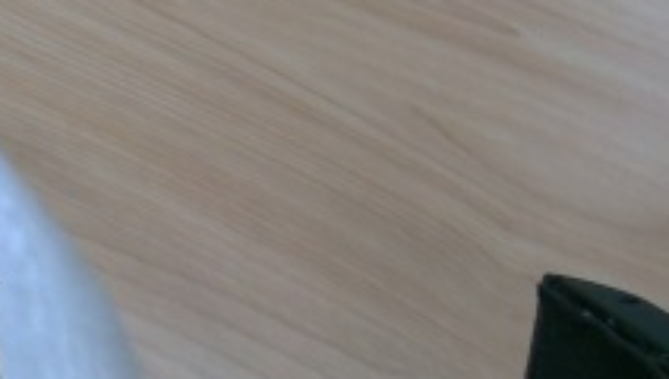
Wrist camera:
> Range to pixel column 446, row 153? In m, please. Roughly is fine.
0.25
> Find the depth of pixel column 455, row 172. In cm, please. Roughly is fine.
25
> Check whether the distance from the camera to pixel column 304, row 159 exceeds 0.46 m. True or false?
False
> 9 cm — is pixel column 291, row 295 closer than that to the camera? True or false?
False
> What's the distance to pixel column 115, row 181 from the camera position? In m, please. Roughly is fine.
0.22
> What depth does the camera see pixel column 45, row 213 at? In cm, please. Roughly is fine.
20
